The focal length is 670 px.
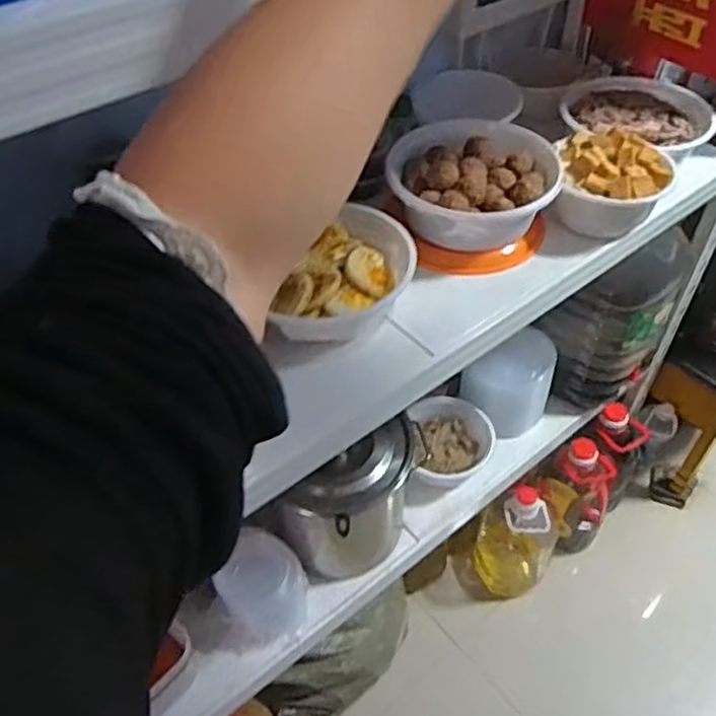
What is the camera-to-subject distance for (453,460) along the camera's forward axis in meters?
1.297

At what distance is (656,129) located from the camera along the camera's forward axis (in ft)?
3.541

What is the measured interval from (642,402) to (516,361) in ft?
1.797

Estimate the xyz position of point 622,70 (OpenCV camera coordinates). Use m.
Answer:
(0.481, -0.524, 1.217)

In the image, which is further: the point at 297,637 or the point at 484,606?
the point at 484,606

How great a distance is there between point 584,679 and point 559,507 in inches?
21.23

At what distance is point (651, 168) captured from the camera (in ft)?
3.124

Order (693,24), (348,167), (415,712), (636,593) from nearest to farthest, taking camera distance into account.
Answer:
(348,167) < (693,24) < (415,712) < (636,593)

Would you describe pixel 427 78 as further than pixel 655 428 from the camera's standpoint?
No

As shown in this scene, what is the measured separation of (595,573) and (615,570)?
54 millimetres

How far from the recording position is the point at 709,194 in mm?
1158

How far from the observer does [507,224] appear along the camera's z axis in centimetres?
92.6

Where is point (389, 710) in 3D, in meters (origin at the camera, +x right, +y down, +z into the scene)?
(0.078, 0.855, 1.622)

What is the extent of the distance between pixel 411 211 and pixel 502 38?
460 mm

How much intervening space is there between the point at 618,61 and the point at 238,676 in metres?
1.265

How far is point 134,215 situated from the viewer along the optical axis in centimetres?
24.7

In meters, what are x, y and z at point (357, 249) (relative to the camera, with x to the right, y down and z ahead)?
(-0.001, -0.144, 0.892)

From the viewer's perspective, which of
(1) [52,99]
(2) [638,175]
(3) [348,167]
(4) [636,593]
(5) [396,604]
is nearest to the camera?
(3) [348,167]

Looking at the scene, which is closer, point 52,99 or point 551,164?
point 52,99

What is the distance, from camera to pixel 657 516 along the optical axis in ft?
6.298

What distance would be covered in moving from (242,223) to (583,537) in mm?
1668

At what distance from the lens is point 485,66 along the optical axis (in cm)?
120.7

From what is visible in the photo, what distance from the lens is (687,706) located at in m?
1.680
